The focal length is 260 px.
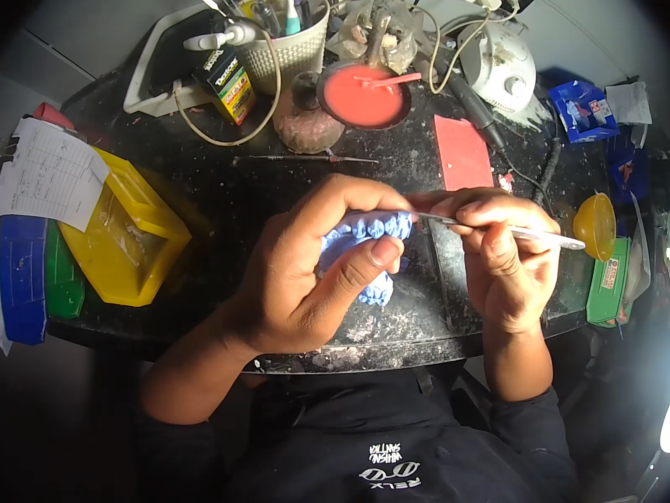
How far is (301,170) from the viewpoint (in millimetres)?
272

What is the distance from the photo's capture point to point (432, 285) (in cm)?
28.3

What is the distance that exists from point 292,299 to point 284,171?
0.588 ft

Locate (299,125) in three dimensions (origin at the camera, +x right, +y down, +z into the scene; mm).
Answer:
(-34, -119, 222)

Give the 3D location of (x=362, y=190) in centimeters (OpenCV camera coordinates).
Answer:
(1.3, -3.0, 12.5)

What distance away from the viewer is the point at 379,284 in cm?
16.1

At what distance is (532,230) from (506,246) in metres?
0.028

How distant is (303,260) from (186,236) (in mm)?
181

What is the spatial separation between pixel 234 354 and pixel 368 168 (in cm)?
22.8

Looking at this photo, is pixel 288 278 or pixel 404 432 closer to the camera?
pixel 288 278

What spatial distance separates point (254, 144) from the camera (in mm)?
265

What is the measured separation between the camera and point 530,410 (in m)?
0.221

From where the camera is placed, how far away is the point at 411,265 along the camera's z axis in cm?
28.0

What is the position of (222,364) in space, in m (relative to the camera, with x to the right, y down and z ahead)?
(-0.089, 0.088, 0.175)

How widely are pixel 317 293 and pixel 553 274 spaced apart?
162 millimetres

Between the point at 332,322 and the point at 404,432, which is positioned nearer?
the point at 332,322

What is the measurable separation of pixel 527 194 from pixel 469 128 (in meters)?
0.129

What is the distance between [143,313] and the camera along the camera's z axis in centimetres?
25.4

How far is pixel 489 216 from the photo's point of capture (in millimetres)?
112

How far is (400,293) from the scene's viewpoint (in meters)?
0.281
